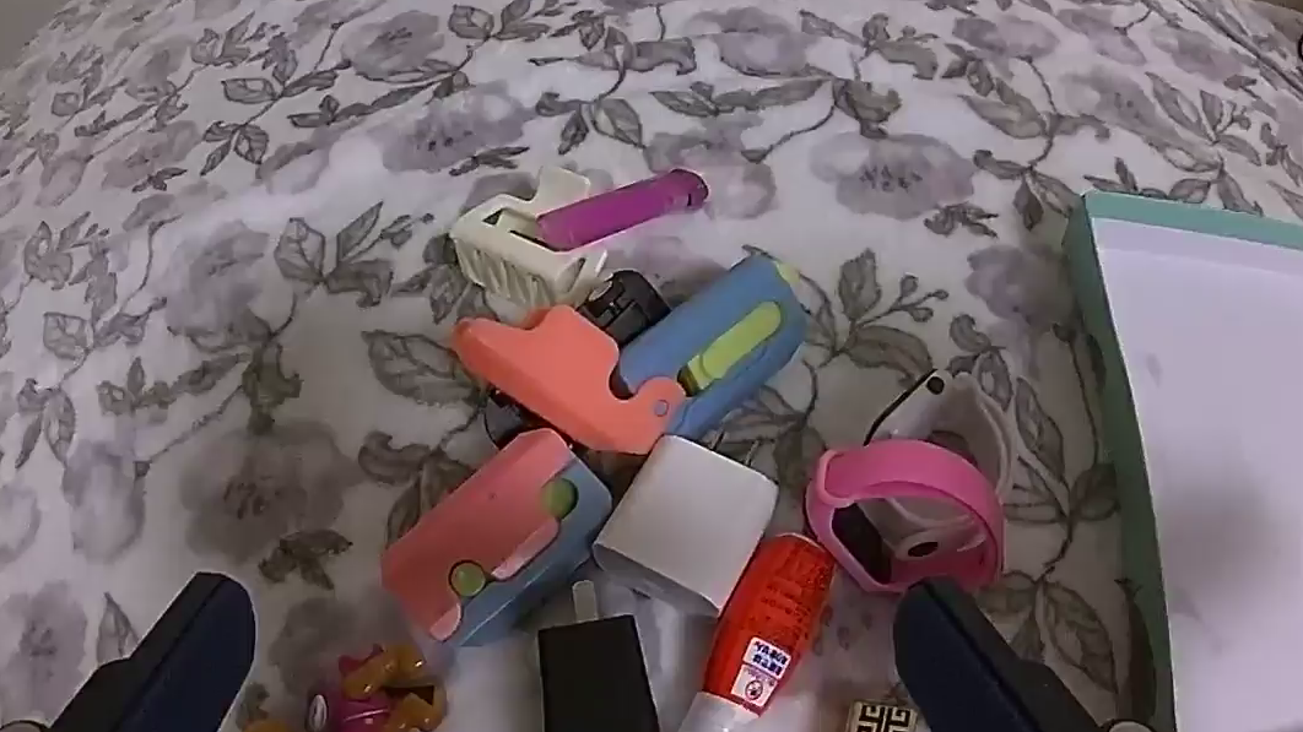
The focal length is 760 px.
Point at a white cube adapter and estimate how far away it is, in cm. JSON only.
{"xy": [686, 525], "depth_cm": 21.0}
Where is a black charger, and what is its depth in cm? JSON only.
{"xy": [603, 719], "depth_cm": 17.2}
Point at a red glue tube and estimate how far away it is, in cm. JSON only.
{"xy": [766, 645], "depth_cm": 19.4}
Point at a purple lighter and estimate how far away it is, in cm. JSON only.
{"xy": [625, 206], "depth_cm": 28.4}
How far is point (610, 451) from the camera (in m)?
0.23
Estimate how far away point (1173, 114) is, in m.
0.30
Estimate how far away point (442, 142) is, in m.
0.35
